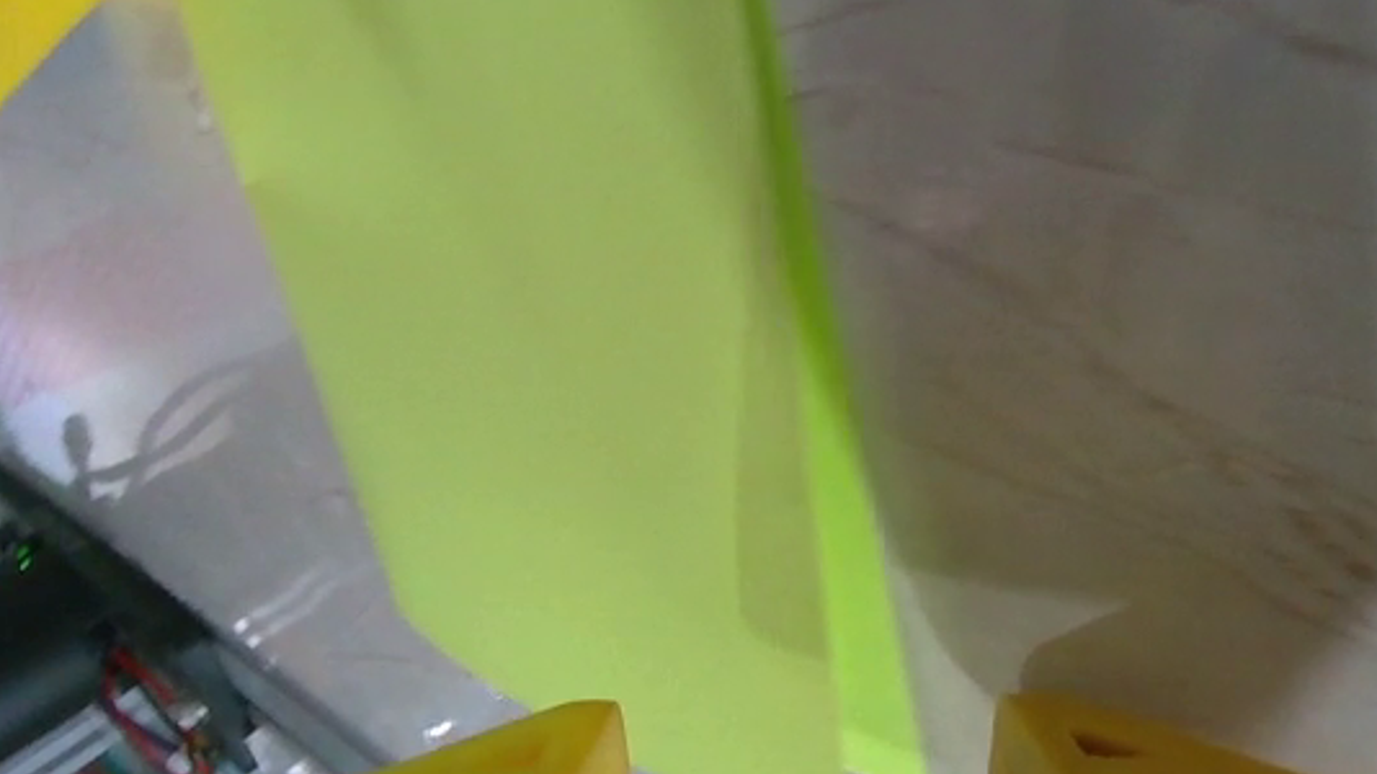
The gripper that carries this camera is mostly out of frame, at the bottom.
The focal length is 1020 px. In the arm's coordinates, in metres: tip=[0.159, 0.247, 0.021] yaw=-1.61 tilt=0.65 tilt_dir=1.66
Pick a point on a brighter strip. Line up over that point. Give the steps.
Brighter strip: at (847, 553)
Going straight down, the gripper lands at: (889, 659)
Error right in the image ≈ -0.004 m
Error up in the image ≈ 0.012 m
Image right, in the arm's axes = (cos(yaw), sin(yaw)) = (cos(-1.61), sin(-1.61)) = (-0.039, -0.999)
Image up, in the arm's axes = (-sin(yaw), cos(yaw)) = (0.999, -0.039)
Move = error right × image right + error up × image up = -0.004 × (-0.039, -0.999) + 0.012 × (0.999, -0.039) = (0.012, 0.004) m
New position = tip + move = (0.159, 0.247) + (0.012, 0.004) = (0.171, 0.251) m
Distance to move = √(0.012² + 0.004²) = 0.013 m
Already lined up (within 0.02 m)? 0.013 < 0.02, so yes
